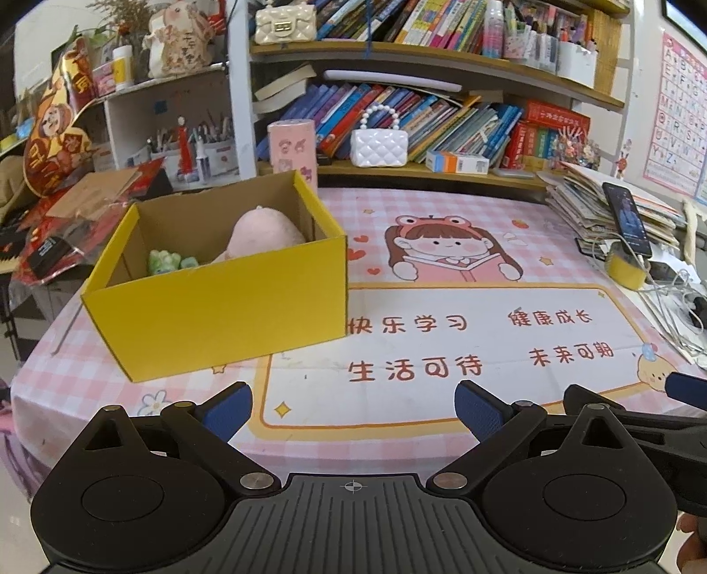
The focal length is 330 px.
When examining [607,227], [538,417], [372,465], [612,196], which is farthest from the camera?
[607,227]

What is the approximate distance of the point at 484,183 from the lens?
721mm

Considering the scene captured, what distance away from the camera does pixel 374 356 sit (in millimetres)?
324

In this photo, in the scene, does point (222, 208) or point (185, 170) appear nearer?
point (222, 208)

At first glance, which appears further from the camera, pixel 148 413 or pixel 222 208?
pixel 222 208

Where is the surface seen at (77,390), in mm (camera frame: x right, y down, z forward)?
(-309, 96, 261)

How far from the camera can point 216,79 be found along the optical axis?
75.2cm

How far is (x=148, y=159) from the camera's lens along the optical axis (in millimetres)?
762

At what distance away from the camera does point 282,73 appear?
62.8cm

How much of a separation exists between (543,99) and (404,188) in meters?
0.557

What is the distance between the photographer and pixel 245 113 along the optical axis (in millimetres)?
579

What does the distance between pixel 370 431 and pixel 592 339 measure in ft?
1.009

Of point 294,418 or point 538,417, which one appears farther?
point 294,418

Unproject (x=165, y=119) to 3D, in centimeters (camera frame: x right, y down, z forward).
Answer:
(-60.6, -58.9, 80.3)

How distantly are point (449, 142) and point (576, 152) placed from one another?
348 millimetres

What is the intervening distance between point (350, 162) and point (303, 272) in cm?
54.0

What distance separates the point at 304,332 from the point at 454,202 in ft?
1.594

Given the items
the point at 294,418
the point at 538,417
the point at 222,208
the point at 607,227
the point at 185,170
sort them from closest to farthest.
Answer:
1. the point at 538,417
2. the point at 294,418
3. the point at 222,208
4. the point at 607,227
5. the point at 185,170

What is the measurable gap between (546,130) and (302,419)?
927 millimetres

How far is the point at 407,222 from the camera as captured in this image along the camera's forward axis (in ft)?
1.833

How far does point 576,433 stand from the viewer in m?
0.068

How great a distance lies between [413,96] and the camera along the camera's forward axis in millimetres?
638

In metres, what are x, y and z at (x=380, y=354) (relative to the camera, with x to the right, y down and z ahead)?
(0.025, 0.050, 0.327)
